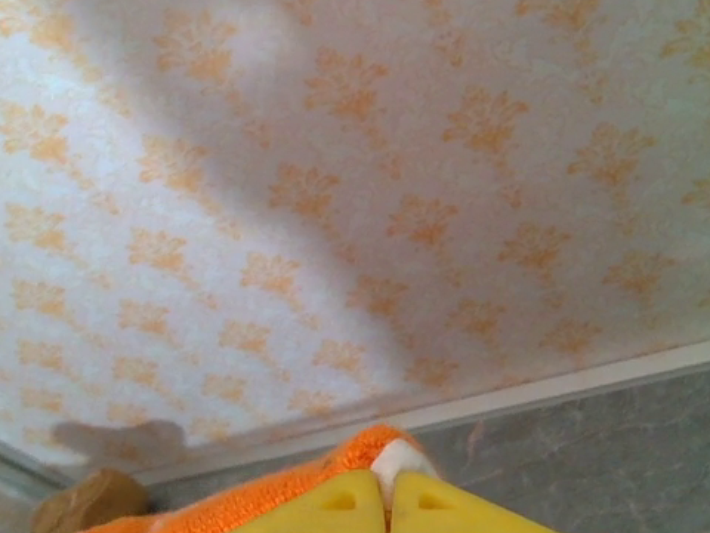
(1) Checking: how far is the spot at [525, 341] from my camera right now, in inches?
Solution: 21.2 in
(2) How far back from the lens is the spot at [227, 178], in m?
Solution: 0.432 m
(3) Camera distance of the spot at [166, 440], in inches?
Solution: 28.3 in
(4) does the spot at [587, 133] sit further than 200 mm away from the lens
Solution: Yes
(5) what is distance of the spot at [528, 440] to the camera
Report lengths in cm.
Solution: 52.1 cm
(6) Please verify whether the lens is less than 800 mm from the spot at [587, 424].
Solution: Yes
